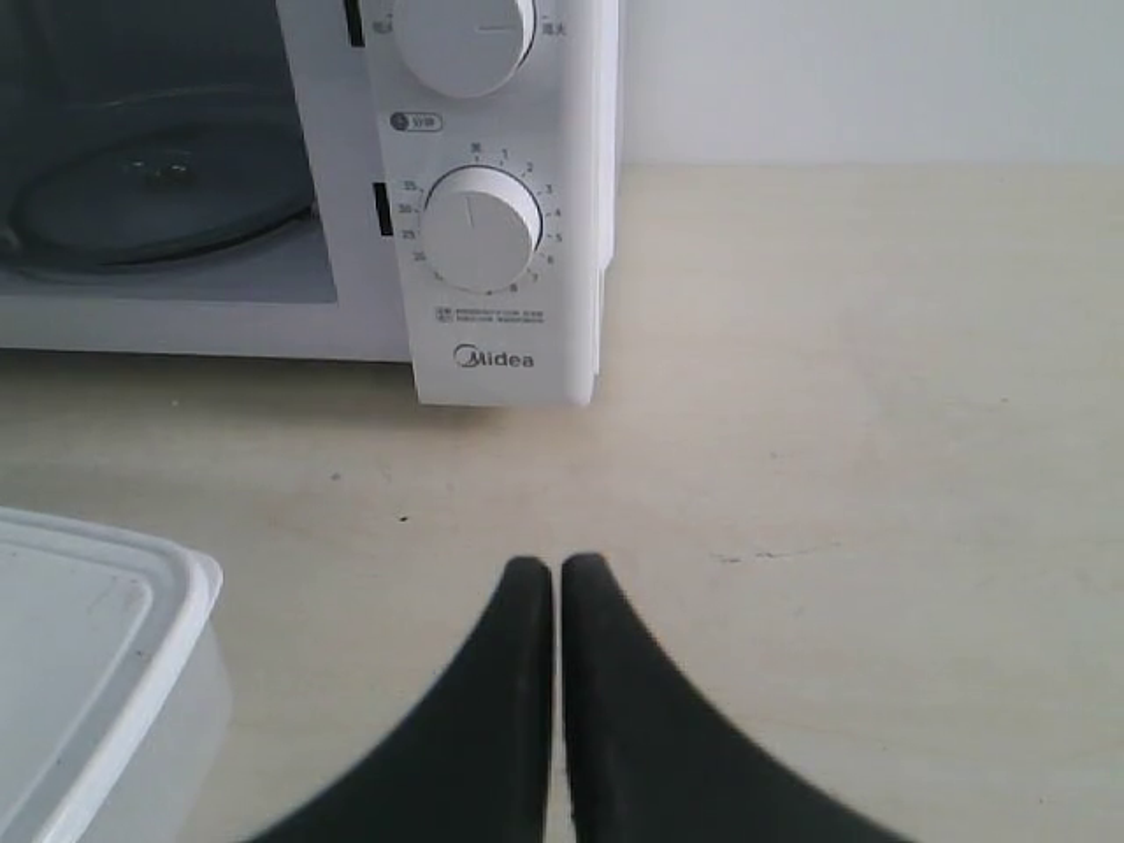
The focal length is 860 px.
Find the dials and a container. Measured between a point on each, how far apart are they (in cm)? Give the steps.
Dials: pixel (478, 230), depth ≈ 31.8 cm
Container: pixel (88, 675), depth ≈ 23.7 cm
Difference in the image plane ≈ 16.7 cm
Depth difference = 31.8 - 23.7 = 8.1 cm
Distance = sqrt(difference in the image plane^2 + depth difference^2) = sqrt(16.7^2 + 8.1^2) = 18.6 cm
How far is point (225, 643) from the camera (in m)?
0.31
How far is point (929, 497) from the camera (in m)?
0.36
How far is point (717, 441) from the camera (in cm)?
39.4
